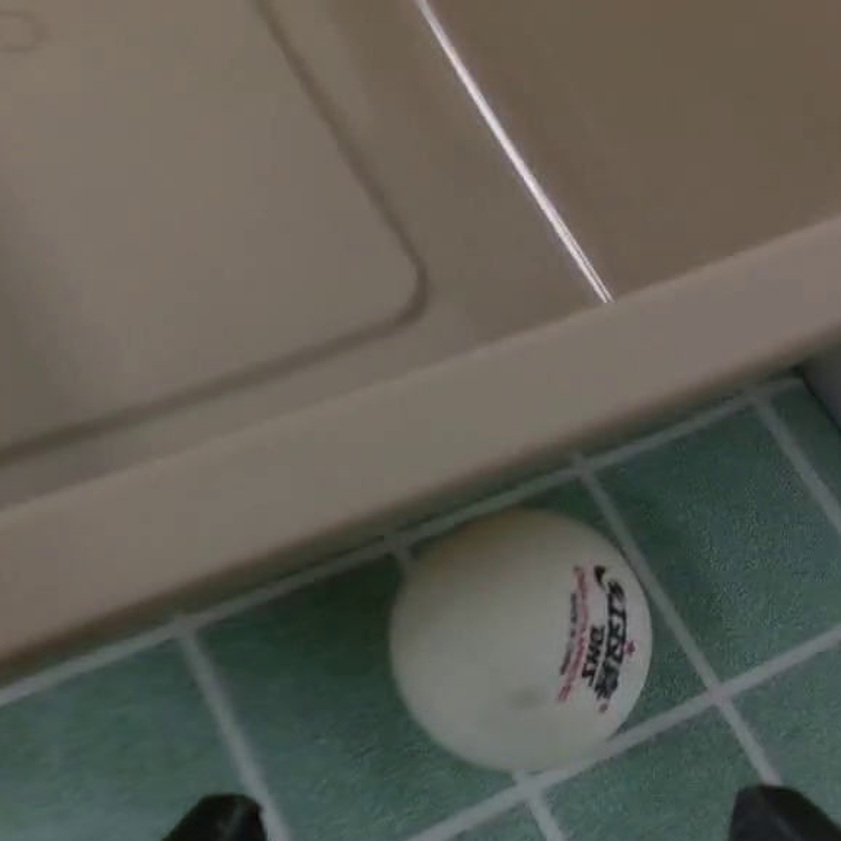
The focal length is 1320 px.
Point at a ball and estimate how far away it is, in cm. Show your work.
Pixel: (518, 613)
Endpoints: (396, 683), (645, 600)
Size in the image = sqrt((645 - 396)^2 + (683 - 600)^2) = 262 px
Actual size: about 3.9 cm
Depth = focal length * actual size / size in the image = 1320 * 3.9 / 262 = 19.6 cm
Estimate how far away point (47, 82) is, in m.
0.24
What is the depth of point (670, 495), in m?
0.25
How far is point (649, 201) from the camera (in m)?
0.25
